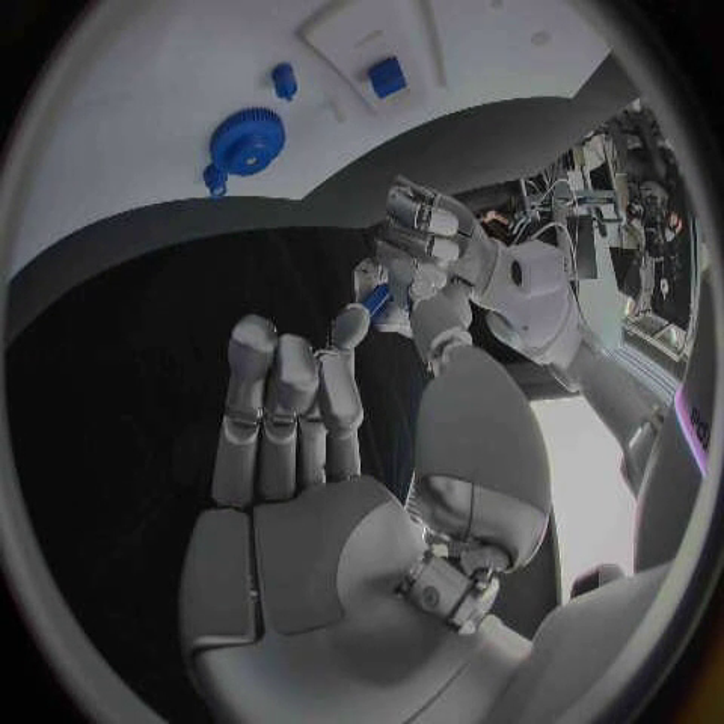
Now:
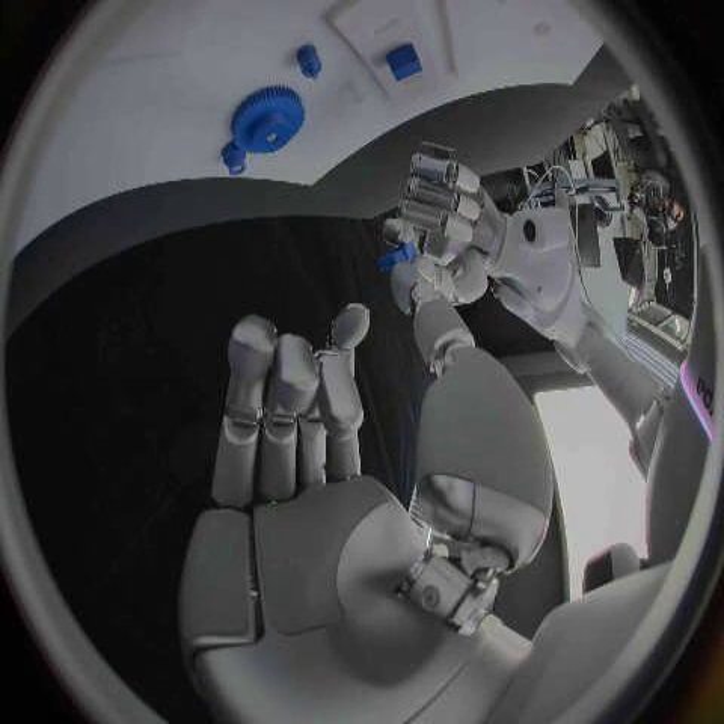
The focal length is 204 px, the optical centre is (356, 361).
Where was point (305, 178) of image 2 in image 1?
[293, 194]
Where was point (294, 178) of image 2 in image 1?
[282, 194]
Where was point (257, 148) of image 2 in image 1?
[237, 171]
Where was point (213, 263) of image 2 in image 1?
[206, 271]
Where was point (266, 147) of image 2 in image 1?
[246, 169]
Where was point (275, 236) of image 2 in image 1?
[268, 244]
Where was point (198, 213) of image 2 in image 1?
[185, 230]
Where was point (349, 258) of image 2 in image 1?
[343, 267]
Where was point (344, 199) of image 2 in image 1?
[335, 212]
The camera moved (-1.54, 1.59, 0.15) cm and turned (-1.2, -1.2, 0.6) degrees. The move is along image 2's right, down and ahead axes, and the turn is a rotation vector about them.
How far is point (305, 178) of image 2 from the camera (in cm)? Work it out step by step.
Match in image 1: (293, 194)
Lens distortion: too large to triangulate
Estimated depth ≈ 25.2 cm
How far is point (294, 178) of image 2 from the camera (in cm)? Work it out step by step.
Match in image 1: (282, 194)
Lens distortion: too large to triangulate
Estimated depth ≈ 24.0 cm
